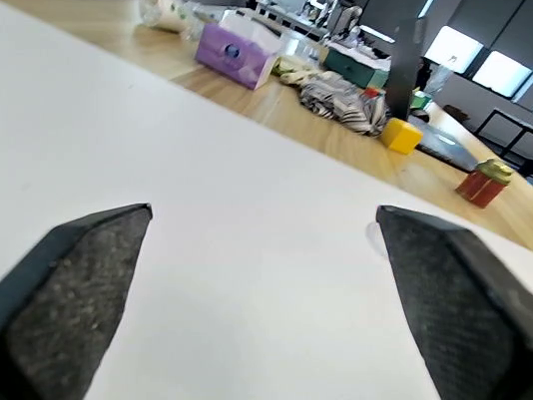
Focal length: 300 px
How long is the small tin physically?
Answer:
81 millimeters
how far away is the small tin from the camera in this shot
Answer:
487 millimeters
